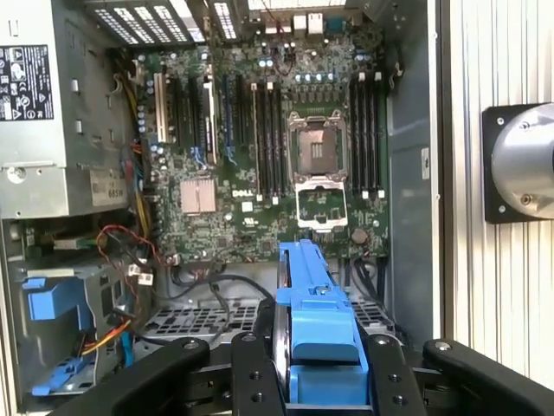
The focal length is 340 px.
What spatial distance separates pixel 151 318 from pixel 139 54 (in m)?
0.34

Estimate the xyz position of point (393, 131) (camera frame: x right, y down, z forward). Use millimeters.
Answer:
(149, -104, 436)

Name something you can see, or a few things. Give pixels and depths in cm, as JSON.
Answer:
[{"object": "open computer case", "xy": [415, 173], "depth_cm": 36.2}, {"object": "grey power supply", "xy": [39, 104], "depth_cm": 29.9}, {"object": "disk", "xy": [313, 333], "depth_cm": 9.9}, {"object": "motherboard", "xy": [260, 156], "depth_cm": 44.6}]

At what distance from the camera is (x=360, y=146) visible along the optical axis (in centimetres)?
44.6

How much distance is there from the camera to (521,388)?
3.45 inches

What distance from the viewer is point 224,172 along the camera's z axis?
44.9 cm

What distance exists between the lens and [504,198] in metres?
0.47

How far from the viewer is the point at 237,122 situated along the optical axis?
17.45 inches

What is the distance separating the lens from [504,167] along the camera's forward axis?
1.480 ft

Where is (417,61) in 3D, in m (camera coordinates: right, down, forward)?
(0.142, -0.152, 0.342)

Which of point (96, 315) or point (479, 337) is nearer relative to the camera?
point (96, 315)

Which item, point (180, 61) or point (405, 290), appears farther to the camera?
point (180, 61)

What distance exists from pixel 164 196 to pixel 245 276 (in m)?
0.15

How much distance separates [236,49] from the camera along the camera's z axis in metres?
0.44

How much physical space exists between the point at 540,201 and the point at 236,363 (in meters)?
0.48

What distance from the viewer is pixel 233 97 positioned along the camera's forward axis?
44.2cm

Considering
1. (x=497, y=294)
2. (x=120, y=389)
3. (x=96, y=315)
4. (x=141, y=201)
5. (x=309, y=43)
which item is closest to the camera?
(x=120, y=389)
